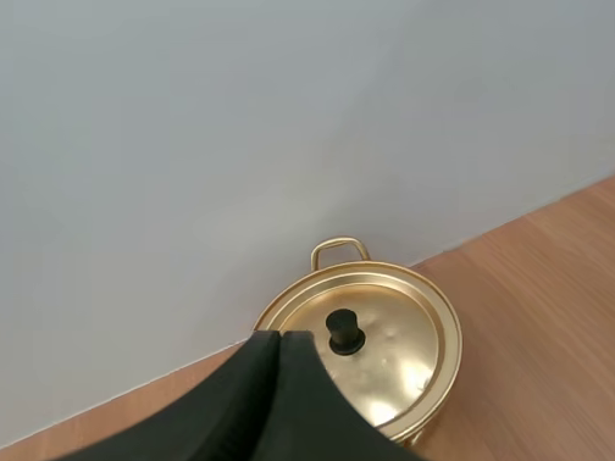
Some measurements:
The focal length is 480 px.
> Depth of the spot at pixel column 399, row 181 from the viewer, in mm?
approximately 437 mm
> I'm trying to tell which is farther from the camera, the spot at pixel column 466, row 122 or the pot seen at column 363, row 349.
the spot at pixel column 466, row 122
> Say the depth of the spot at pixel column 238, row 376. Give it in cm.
approximately 9.5 cm
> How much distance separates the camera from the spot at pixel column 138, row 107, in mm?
approximately 330 mm
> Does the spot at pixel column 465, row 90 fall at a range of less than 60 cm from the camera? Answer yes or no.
yes
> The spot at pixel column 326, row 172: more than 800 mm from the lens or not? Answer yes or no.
no
